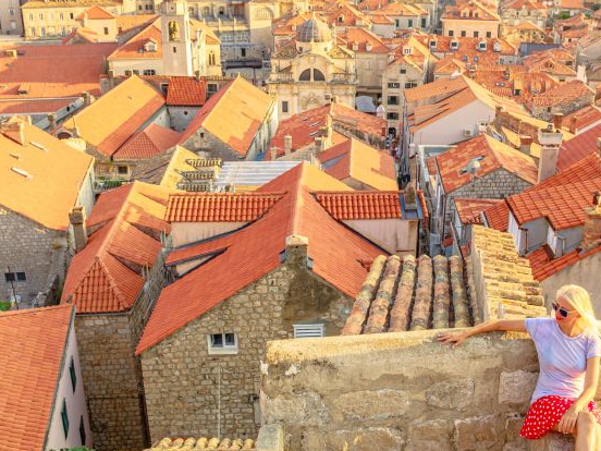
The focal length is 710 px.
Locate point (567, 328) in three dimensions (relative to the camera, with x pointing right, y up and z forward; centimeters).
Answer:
(174, -67, 450)

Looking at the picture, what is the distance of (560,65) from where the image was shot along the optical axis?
57.3 m

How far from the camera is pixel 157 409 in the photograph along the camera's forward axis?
15.3 meters

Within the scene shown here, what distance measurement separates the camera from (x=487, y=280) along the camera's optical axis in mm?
6307

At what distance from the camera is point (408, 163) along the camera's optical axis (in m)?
37.9

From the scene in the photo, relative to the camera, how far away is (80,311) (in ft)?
57.3

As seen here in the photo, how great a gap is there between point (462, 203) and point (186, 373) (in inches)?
357

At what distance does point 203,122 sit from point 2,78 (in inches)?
1038

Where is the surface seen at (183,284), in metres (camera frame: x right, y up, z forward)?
(-2.71, -1.38, 16.92)

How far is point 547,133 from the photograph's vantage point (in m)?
18.2

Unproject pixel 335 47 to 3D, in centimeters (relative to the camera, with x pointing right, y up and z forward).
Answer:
(288, 1431, 5689)

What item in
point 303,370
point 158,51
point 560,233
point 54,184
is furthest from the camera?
point 158,51

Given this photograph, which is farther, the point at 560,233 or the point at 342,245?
the point at 342,245

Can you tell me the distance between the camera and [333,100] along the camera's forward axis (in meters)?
50.0

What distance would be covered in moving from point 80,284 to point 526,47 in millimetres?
68590

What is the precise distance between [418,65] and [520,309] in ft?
171

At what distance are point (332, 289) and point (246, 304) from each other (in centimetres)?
173

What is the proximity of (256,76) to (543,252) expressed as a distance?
56601 millimetres

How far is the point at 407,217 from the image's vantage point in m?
17.7

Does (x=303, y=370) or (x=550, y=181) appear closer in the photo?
(x=303, y=370)

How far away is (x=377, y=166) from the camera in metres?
28.9

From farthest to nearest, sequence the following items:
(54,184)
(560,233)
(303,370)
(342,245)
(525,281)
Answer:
(54,184)
(342,245)
(560,233)
(525,281)
(303,370)
